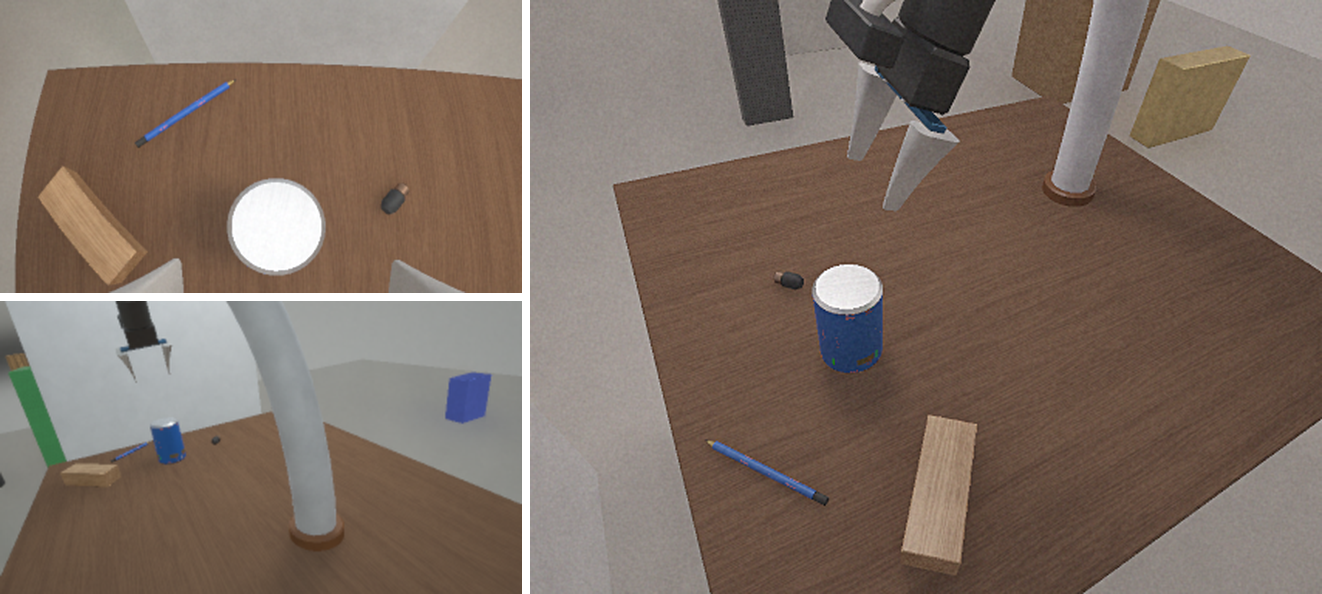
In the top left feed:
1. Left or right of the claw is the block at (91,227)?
Left
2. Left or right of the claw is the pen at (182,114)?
Left
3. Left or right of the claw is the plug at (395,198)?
Right
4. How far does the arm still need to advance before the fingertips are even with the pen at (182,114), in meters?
0.259 m
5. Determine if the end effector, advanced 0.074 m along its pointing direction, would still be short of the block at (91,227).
Yep
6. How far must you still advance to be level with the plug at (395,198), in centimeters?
22.3 cm
